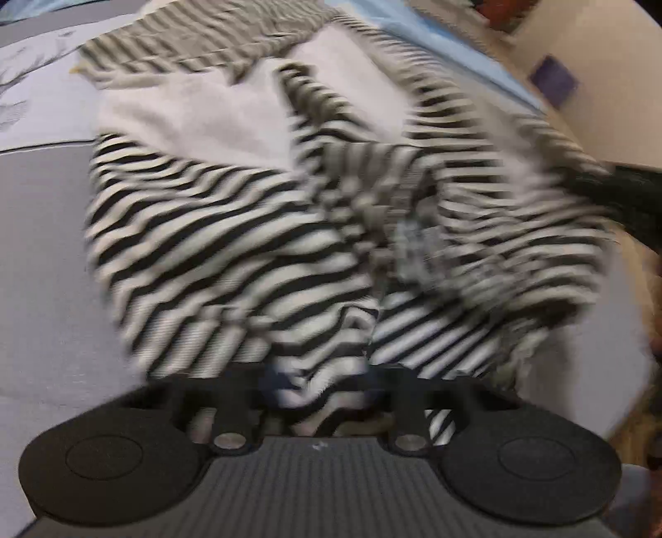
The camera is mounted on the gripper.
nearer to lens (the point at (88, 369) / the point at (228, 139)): point at (88, 369)
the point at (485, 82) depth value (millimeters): 692
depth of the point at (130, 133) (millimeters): 224
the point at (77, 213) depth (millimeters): 192
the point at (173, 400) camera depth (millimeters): 73
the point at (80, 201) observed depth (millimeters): 196
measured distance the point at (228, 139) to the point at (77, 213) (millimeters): 145
